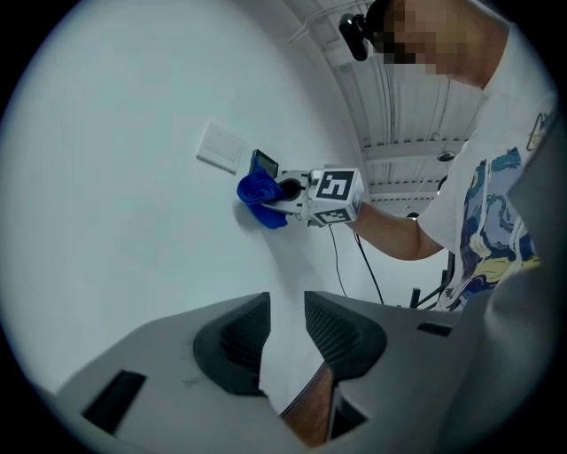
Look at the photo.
If you measured straight from the cloth seen at <259, 193> to pixel <401, 192> with a ruler, what would you get? [meters] Number only. 4.834
Depth estimate for the cloth seen at <259, 193>, please. [meters] Number only. 0.239
dist pixel <275, 105> to pixel <221, 295>? [meters] Number only. 0.581
In terms of distance from the camera, does pixel <401, 192> exceed pixel <186, 126>? Return a boolean. true
